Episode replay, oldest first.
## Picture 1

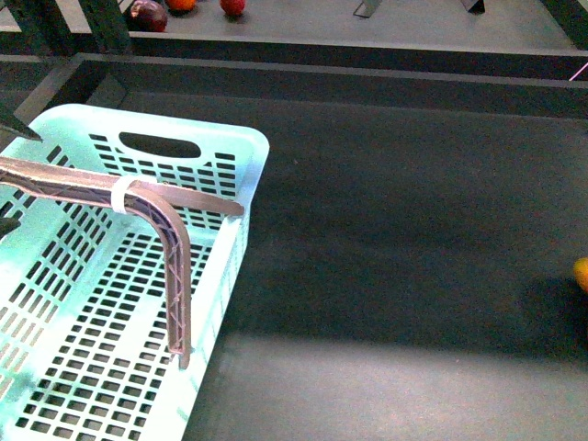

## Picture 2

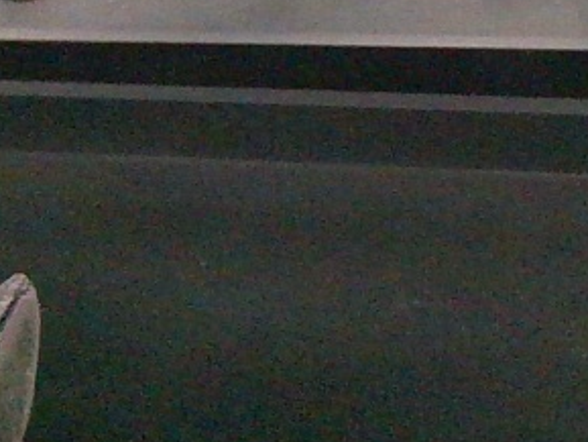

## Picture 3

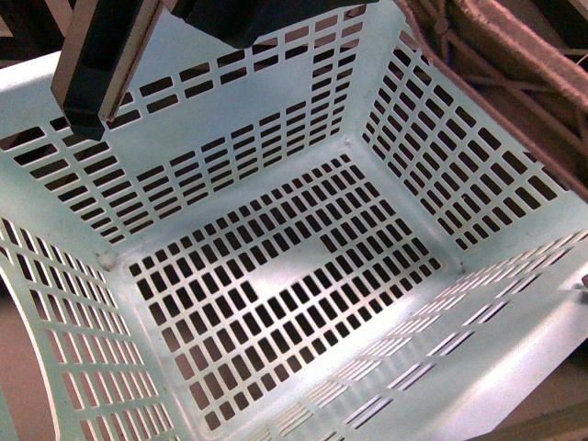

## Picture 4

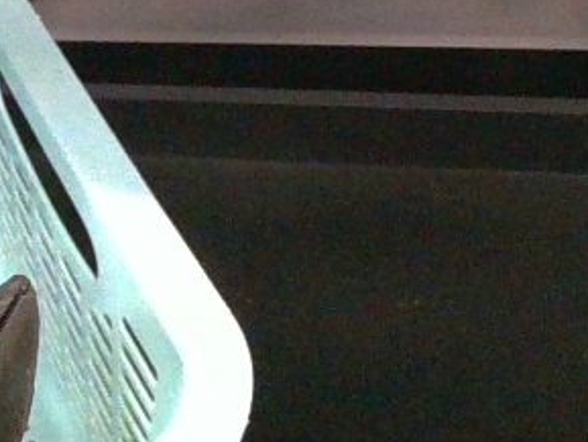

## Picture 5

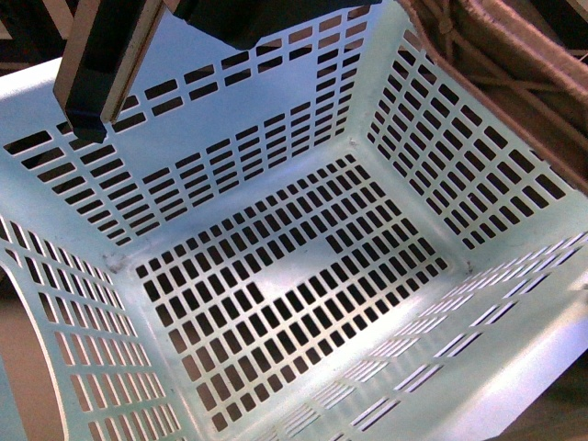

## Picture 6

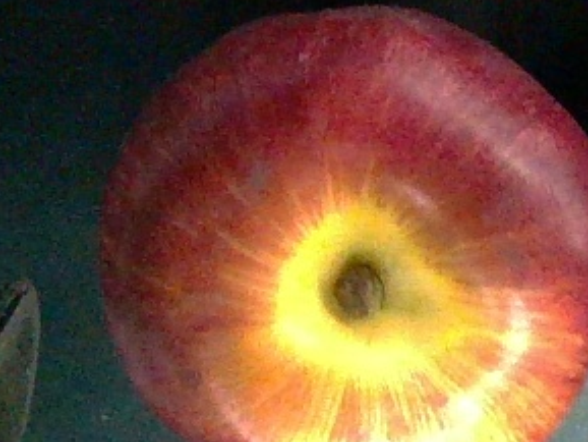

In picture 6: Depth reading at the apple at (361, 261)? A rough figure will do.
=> 0.10 m
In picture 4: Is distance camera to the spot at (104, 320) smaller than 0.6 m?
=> yes
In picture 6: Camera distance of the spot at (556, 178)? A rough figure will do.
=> 0.10 m
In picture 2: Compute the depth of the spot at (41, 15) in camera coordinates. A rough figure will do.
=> 1.05 m
